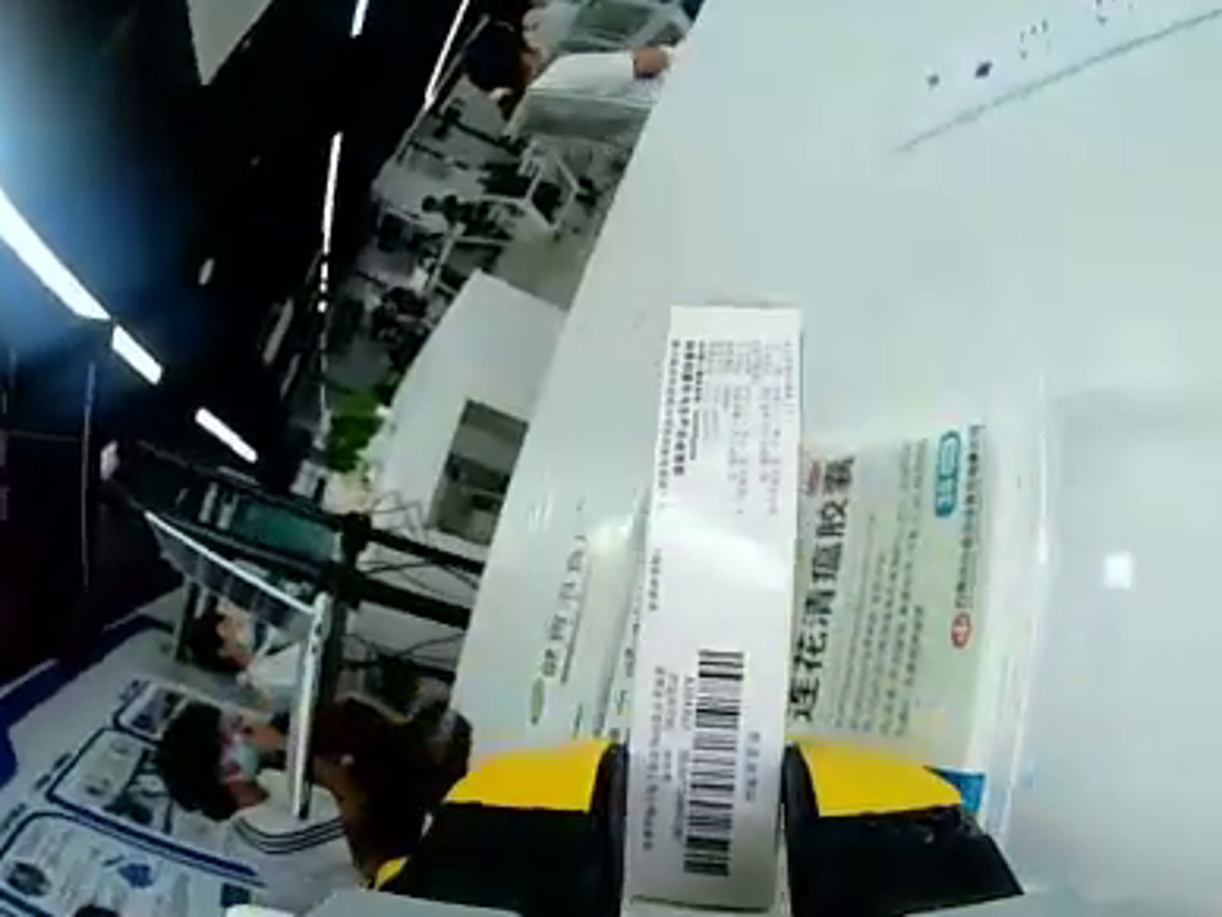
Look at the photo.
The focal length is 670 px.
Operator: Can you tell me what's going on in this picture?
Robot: A yellow-and-black gripper is around a white box with a barcode, with other printed packages nearby and people in a large room in the background.
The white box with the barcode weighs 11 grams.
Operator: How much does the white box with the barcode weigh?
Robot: The white box with the barcode weighs 11 grams.
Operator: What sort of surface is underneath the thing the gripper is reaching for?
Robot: It is a smooth, shiny white surface like a tabletop.
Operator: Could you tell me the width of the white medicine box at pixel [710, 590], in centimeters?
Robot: 2.7 cm.
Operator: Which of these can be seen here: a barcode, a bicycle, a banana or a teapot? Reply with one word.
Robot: Barcode
